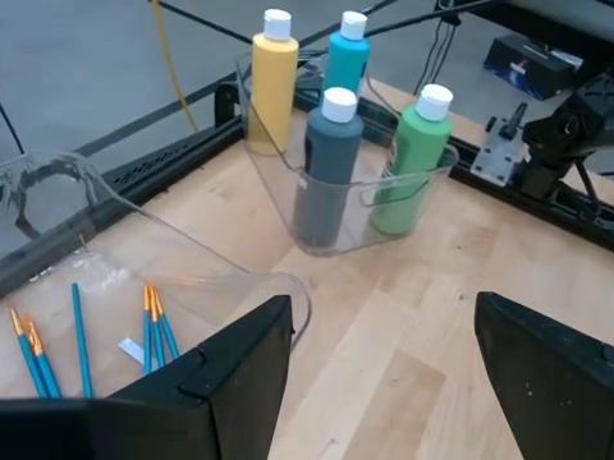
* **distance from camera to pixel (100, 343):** 33.8 centimetres
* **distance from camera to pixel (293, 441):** 30.2 centimetres
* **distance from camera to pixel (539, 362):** 7.3 centimetres
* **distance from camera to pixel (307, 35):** 292.7 centimetres
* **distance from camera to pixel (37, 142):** 178.6 centimetres
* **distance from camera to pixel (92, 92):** 209.3 centimetres
